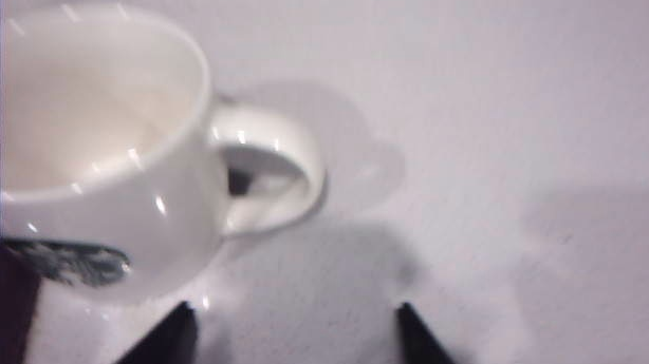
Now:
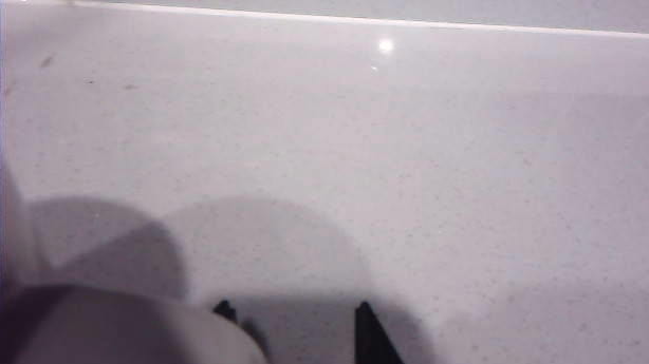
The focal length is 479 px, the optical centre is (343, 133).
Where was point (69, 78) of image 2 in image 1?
[147, 2]
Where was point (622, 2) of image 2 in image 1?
out of view
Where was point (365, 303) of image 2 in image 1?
moved
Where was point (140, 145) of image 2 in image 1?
[211, 43]
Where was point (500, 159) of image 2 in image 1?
[455, 34]
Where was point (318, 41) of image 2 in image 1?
out of view
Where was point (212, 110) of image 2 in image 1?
[253, 16]
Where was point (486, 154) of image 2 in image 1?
[446, 32]
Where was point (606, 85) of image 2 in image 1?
out of view
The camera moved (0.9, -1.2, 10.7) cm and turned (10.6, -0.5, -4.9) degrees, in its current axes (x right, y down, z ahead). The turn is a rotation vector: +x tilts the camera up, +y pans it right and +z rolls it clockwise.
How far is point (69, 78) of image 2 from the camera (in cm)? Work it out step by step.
Match in image 1: (147, 2)
Lens distortion: small
Without the rotation = (147, 2) rotated by (-10.6, 0.5, 4.9) degrees = (166, 79)
Shift in x = 166 - 69 = 97 px
Pixels from centre = 166 - 343 = -177 px
Depth = (focal length * move right - pixels from centre * move ahead) / shift = (479 * 0.9 - (-177) * 10.7) / 97 = (431.1 - (-1893.9)) / 97 = 2325 / 97 = 24.0 cm
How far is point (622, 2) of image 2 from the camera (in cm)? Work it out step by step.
Match in image 1: out of view, so can't triangulate
Depth by eye ~ 32.9 cm
